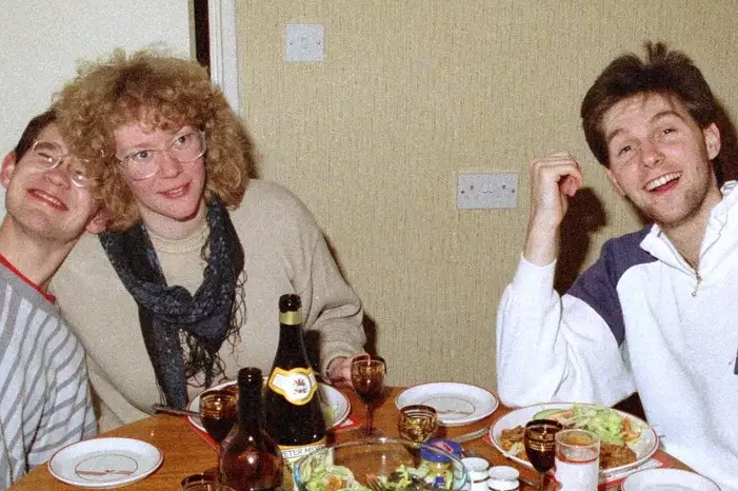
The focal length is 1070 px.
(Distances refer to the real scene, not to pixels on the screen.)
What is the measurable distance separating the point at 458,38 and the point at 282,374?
1797mm

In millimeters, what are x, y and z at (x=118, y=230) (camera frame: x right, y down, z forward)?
(-569, -31, 2499)

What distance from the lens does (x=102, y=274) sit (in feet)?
8.11

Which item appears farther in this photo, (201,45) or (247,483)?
(201,45)

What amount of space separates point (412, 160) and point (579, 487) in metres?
2.03

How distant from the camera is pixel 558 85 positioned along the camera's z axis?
11.7 feet

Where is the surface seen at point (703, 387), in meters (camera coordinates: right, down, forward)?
(0.73, 0.31, 2.26)

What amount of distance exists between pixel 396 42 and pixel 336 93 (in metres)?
0.25

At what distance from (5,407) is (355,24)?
175cm

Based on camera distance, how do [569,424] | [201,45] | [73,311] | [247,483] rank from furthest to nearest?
[201,45]
[73,311]
[569,424]
[247,483]

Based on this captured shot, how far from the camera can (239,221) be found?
8.76 feet

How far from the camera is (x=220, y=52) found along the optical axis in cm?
341

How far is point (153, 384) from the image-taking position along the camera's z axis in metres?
2.53

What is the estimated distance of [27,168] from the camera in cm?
225

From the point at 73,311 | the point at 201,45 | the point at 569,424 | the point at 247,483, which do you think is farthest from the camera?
the point at 201,45

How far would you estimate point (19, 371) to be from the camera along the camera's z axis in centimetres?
221

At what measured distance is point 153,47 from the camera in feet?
9.14

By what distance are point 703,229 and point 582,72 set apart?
54.9 inches

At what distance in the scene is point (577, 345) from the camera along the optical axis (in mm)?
2377

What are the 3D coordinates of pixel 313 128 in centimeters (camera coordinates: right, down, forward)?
(-17, -37, 349)

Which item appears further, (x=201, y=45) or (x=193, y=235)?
(x=201, y=45)

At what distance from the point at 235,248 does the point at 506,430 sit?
86 centimetres
